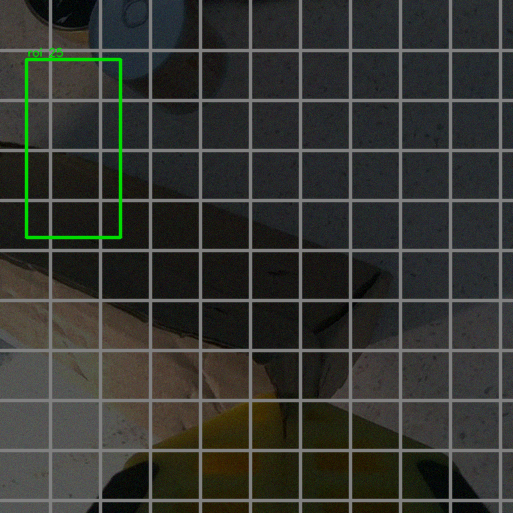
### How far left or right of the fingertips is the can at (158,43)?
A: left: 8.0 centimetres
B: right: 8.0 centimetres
A

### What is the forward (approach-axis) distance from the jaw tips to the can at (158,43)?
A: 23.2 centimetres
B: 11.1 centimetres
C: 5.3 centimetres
A

